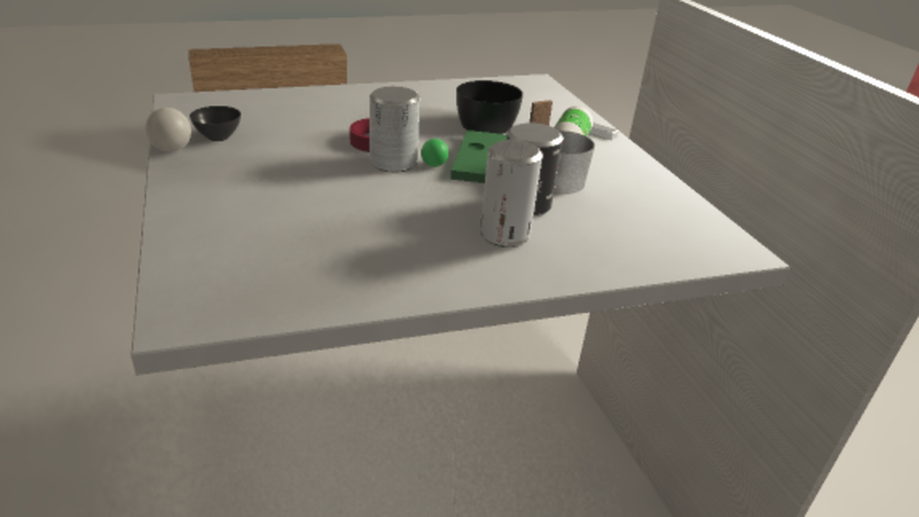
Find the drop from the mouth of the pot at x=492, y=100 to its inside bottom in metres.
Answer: 0.053 m
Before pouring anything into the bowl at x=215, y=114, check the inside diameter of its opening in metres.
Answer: 0.078 m
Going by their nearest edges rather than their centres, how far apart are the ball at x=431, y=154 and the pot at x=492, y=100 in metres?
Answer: 0.122 m
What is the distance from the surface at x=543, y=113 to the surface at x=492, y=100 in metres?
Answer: 0.106 m
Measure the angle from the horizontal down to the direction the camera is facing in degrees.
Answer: 32°
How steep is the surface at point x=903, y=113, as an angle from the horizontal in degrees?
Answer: 90°
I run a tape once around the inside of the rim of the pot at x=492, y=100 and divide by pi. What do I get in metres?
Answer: 0.112 m
